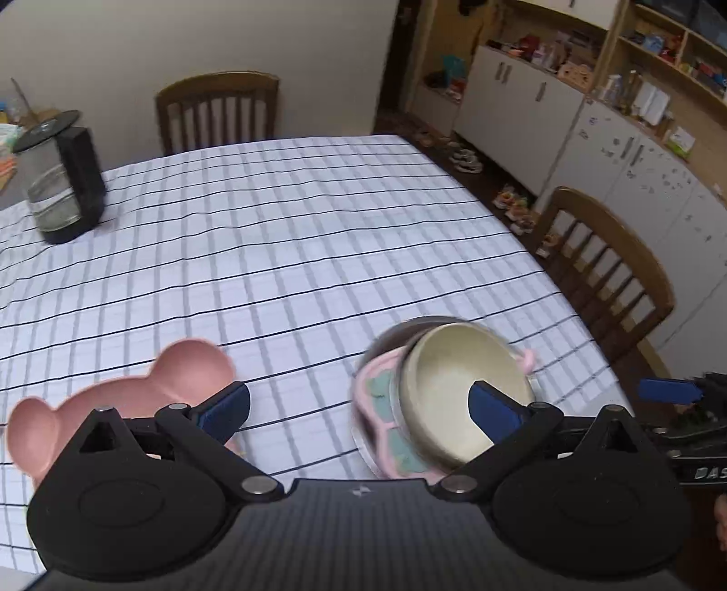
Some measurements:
1. How far does the camera sit from the spot at pixel (x=519, y=87)? In mm, please. A rough figure will do.
1801
2. How far does the camera sit from the spot at pixel (x=313, y=112)? In mm, please. A rough figure will do.
1251
3. How far does the camera sit from the spot at pixel (x=284, y=556)? In mm, please. A rough figure will do.
40
4. How far does the camera sit from the spot at pixel (x=625, y=469)? In mm, please. A rough figure will do.
51
5. How far does the camera sit from the spot at pixel (x=325, y=366)? In mm, please. A rough figure will do.
345
6. How far does the camera sit from the spot at pixel (x=257, y=102)? In mm, please. A rough figure will do.
1097
